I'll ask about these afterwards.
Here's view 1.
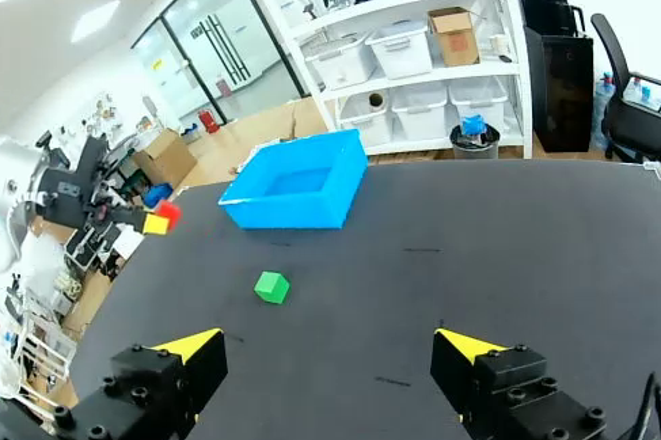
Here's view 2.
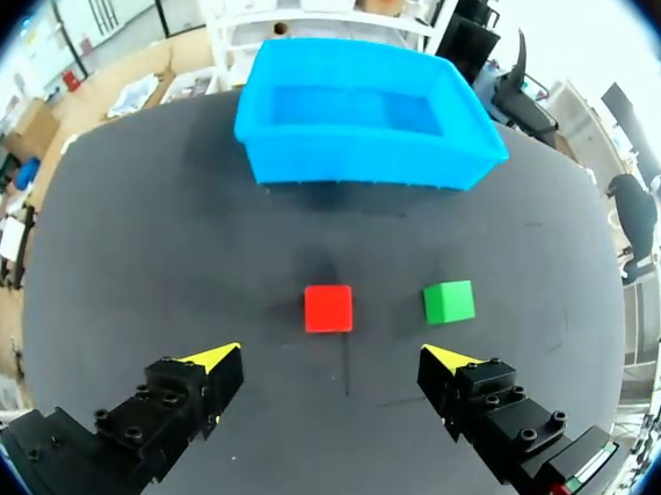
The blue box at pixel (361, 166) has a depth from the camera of eight inches.
